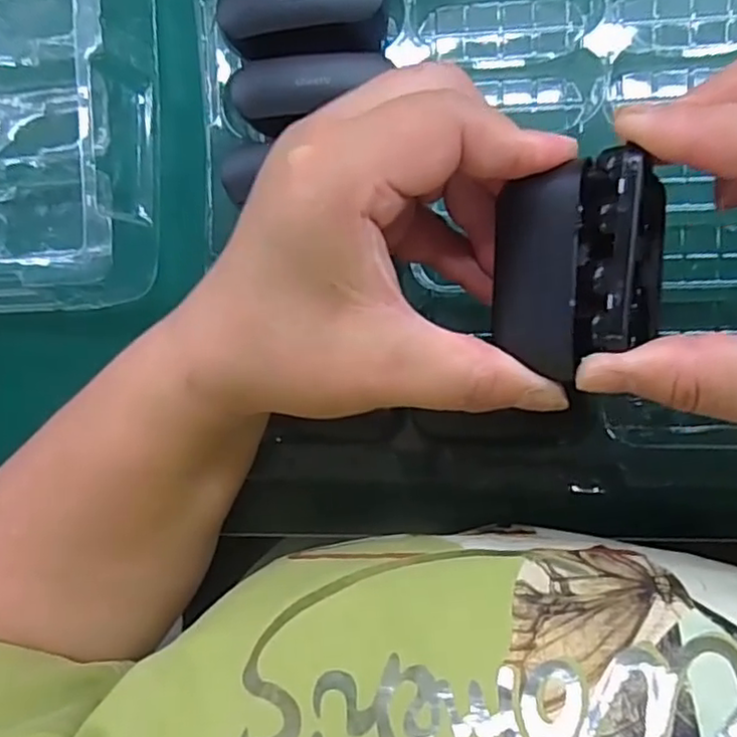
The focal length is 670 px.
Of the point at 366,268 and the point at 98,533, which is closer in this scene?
the point at 366,268

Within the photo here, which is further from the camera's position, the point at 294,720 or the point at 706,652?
the point at 706,652

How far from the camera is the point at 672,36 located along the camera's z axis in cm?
27.6

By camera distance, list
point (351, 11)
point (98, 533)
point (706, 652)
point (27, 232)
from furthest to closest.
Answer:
1. point (27, 232)
2. point (351, 11)
3. point (98, 533)
4. point (706, 652)

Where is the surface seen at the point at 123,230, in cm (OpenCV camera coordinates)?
(-11.1, -6.2, 29.9)

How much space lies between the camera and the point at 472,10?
0.28m

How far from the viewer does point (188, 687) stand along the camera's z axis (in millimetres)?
202

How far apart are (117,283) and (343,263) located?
16.2 centimetres

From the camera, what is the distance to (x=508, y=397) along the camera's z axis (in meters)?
0.20

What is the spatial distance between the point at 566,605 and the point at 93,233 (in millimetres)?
228

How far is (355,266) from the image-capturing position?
0.609 feet

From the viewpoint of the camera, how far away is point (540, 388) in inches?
8.03

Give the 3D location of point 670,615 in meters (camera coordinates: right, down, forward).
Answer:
(0.094, 0.077, 0.207)

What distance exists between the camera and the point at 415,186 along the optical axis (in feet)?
0.60

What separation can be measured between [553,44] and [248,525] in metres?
0.28

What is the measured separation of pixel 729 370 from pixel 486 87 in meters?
0.17

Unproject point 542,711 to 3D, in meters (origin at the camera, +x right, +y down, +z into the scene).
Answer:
(0.052, 0.102, 0.197)

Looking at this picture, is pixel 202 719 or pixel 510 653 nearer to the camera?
pixel 202 719

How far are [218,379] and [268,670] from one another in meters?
0.09

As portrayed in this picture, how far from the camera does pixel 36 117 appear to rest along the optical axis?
306 mm

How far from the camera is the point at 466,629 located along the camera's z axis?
8.44 inches

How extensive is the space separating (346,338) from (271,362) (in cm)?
2.4

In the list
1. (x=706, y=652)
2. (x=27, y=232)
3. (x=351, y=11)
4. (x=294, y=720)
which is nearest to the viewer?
(x=294, y=720)
